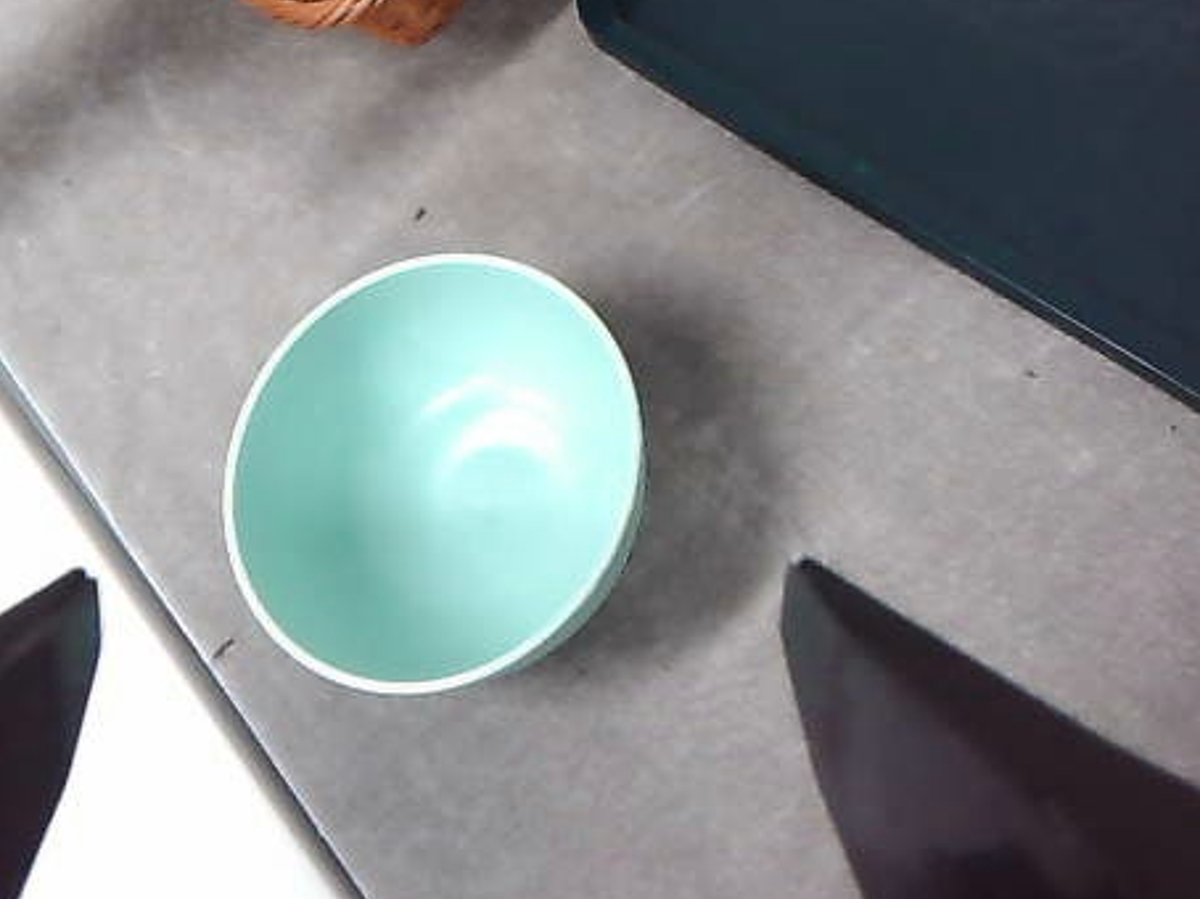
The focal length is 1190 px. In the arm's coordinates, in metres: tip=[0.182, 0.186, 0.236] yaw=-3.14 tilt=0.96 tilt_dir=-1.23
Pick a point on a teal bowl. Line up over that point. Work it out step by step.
Teal bowl: at (434, 464)
Spot straight below the gripper: (810, 829)
Gap right in the picture ≈ -0.097 m
Gap up in the picture ≈ 0.106 m
Picture right, in the arm's axes = (cos(yaw), sin(yaw)) = (cos(-3.14), sin(-3.14)) = (-1.000, -0.002)
Picture up, in the arm's axes = (-sin(yaw), cos(yaw)) = (0.002, -1.000)
Move = gap right × picture right + gap up × picture up = -0.097 × (-1.000, -0.002) + 0.106 × (0.002, -1.000) = (0.097, -0.106) m
Goal = tip + move = (0.182, 0.186) + (0.097, -0.106) = (0.279, 0.080) m
Distance to move = √(0.097² + (-0.106)²) = 0.144 m
Already lined up (within 0.02 m)? 0.144 ≥ 0.02, so no
